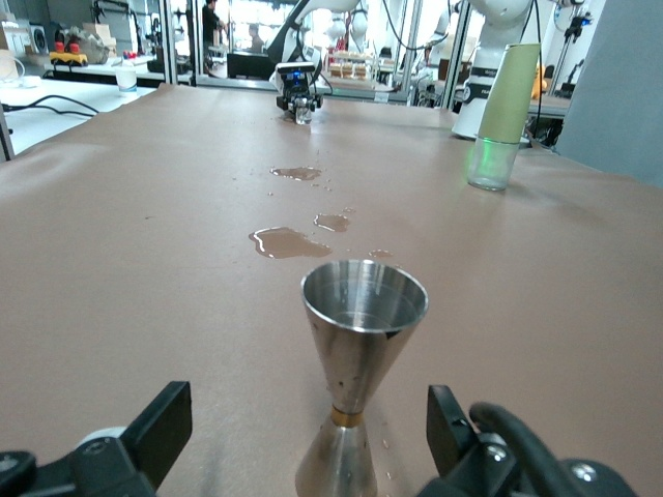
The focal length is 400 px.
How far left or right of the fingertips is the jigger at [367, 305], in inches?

Something like 0.9 inches right.

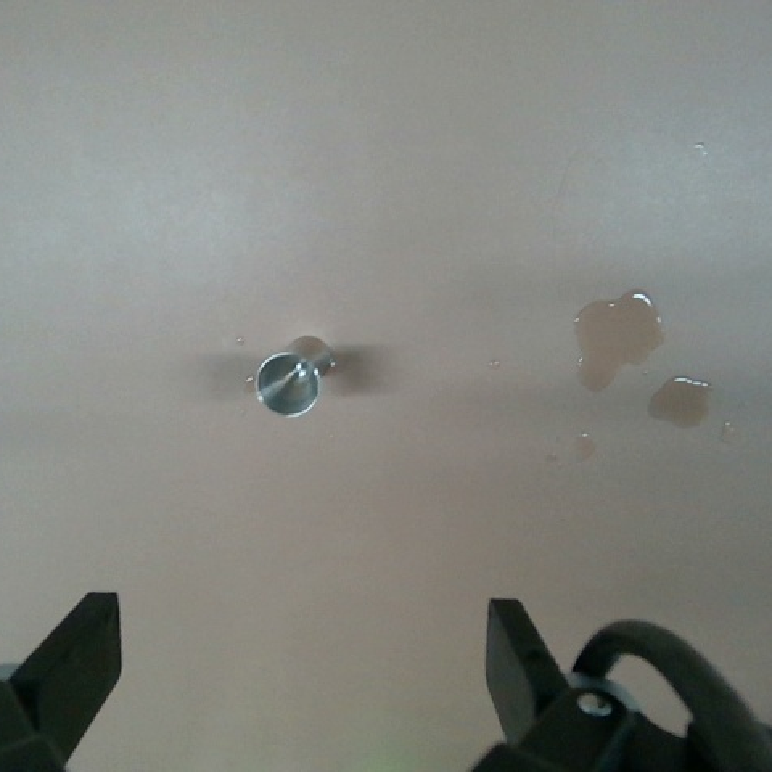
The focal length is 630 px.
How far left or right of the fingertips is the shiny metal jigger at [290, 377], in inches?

Something like 1.2 inches left.

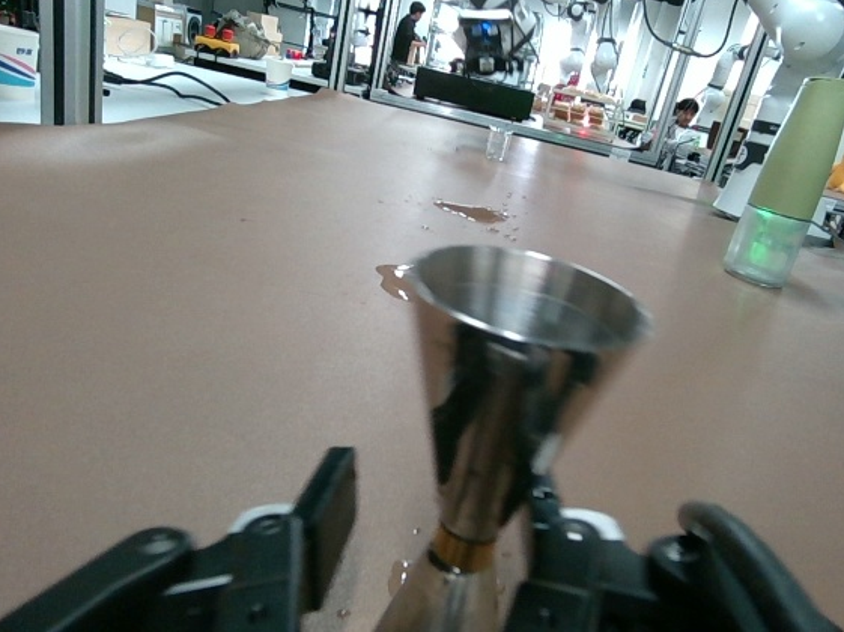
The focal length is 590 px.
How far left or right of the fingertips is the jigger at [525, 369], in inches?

Something like 0.8 inches right.

